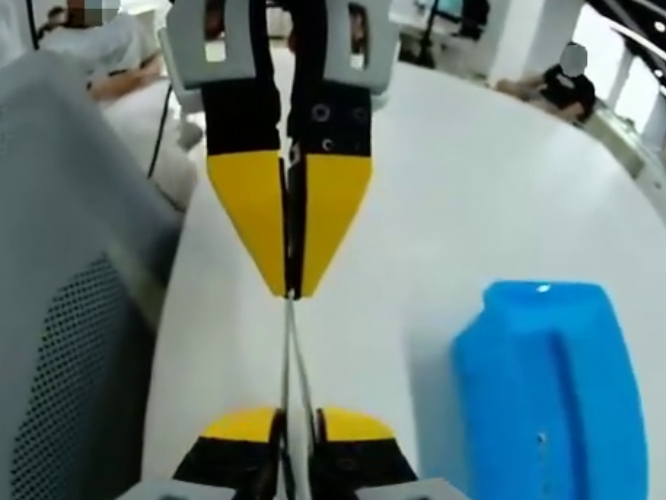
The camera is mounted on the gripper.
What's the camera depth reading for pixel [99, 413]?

11.3 cm.

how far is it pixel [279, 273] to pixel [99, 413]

13.4 cm.

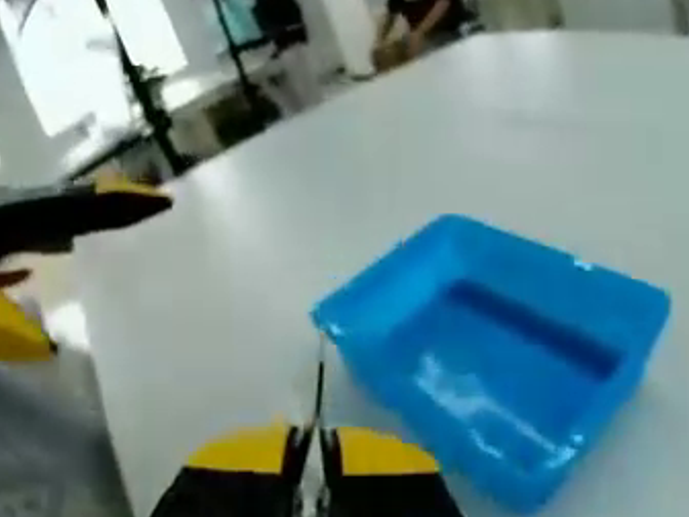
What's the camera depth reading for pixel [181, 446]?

25.9 cm.

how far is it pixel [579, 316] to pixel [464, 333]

7.7 cm.

